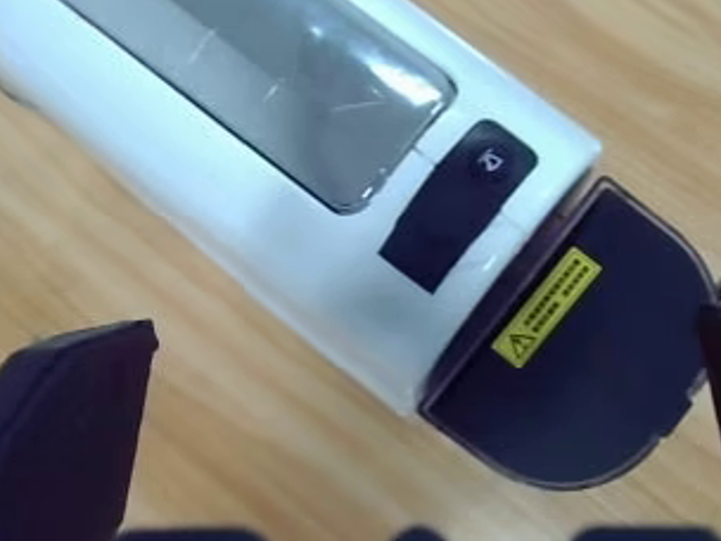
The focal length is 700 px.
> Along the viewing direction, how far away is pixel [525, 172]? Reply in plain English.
The estimated depth of pixel [525, 172] from the camera is 19.2 cm.
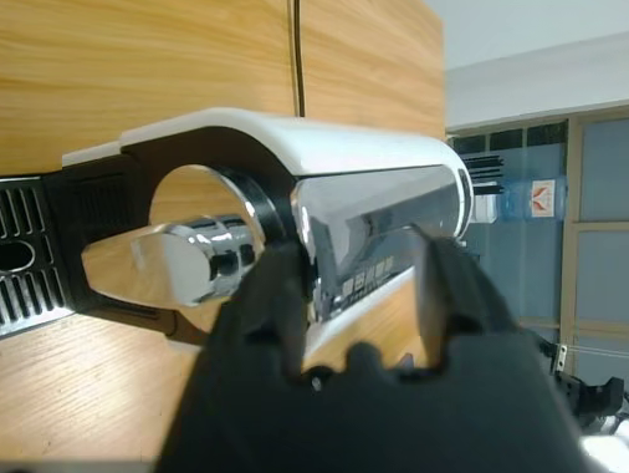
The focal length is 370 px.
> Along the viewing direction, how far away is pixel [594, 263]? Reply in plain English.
The estimated depth of pixel [594, 263] from the camera is 242.4 cm.
